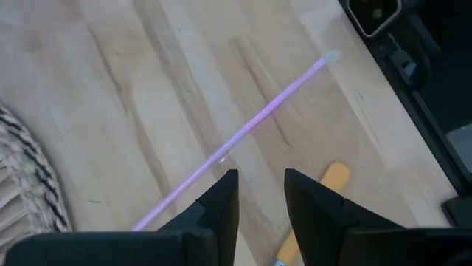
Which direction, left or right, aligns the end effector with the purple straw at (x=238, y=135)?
It's left for the purple straw at (x=238, y=135).
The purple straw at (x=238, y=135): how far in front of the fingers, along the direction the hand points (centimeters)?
It's 10.4 cm.
